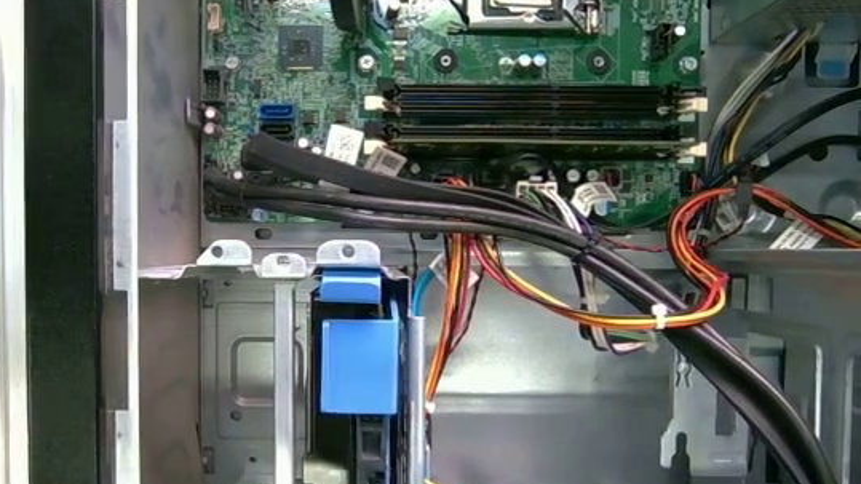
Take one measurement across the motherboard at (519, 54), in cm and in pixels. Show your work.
Real size: about 24.6 cm
Edge pixels: (202, 54), (700, 54)
Size in pixels = 700 - 202 = 498 px
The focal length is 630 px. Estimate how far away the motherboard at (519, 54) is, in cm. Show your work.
Distance from the camera = focal length * real size / size in pixels = 630 * 24.6 / 498 = 31.1 cm
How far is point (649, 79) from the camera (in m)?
0.307
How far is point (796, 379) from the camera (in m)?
0.304
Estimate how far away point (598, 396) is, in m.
0.329
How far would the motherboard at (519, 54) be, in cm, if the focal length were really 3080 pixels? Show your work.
Distance from the camera = focal length * real size / size in pixels = 3080 * 24.6 / 498 = 152.1 cm
